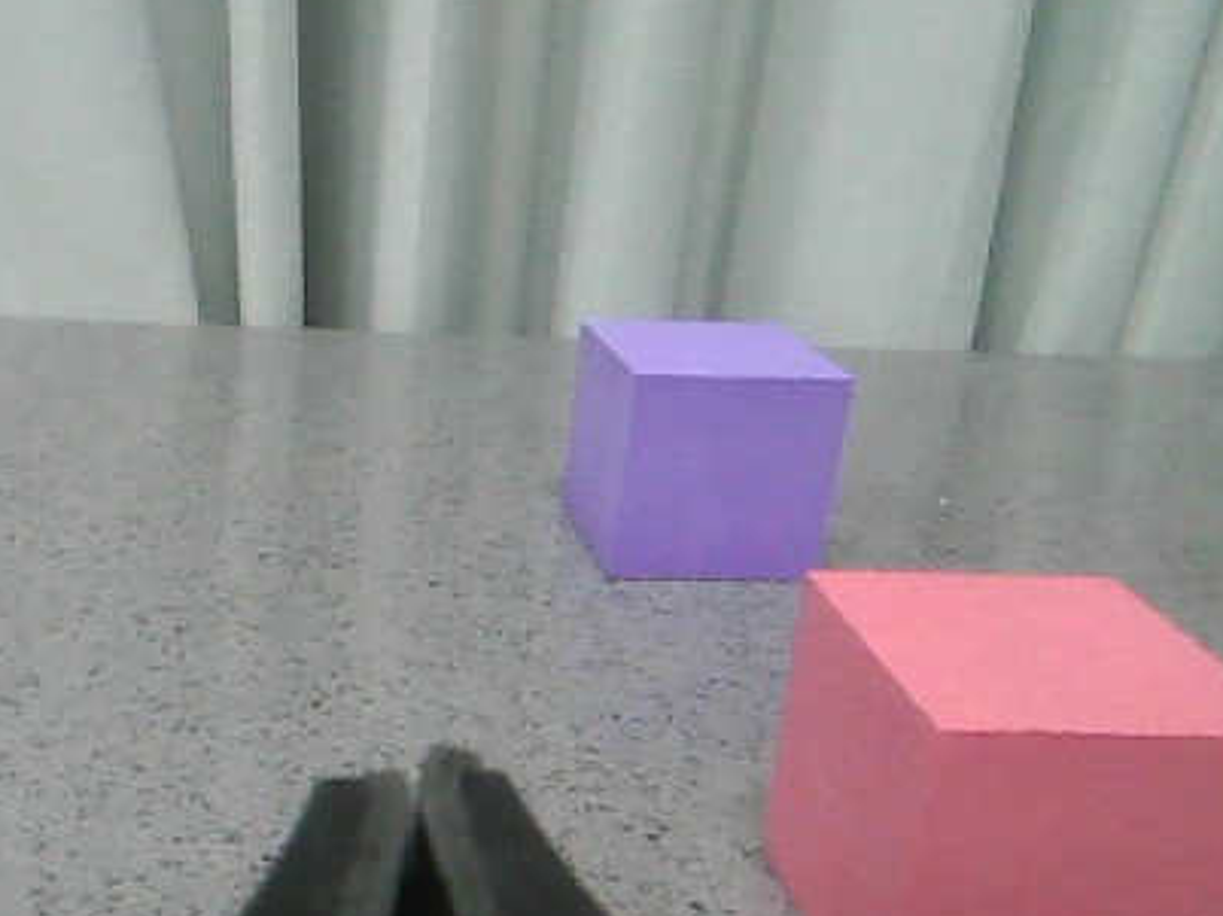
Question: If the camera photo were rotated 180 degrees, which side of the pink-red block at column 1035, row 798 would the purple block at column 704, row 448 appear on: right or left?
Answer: Right

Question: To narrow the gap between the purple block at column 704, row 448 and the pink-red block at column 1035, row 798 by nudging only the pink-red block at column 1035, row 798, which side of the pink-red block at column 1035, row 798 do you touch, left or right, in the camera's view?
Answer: Right

